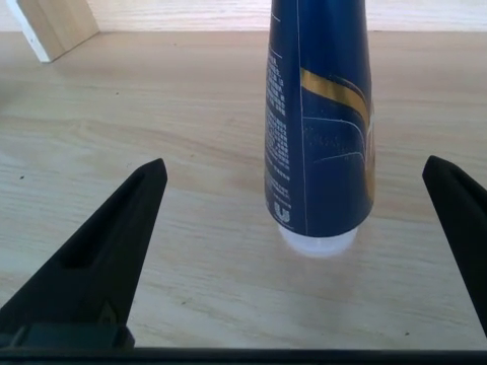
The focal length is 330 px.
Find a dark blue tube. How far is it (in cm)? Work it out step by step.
Position in the image: (320, 150)
Edges: (266, 118), (370, 118)
Span in the image = 370 - 266 = 104 px
Real span ≈ 3.8 cm
Distance from the camera = focal length · real span / span in the image = 330 · 3.8 / 104 = 12.1 cm
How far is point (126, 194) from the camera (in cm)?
9.7
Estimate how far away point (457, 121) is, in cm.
26.0
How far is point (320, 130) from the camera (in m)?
0.12
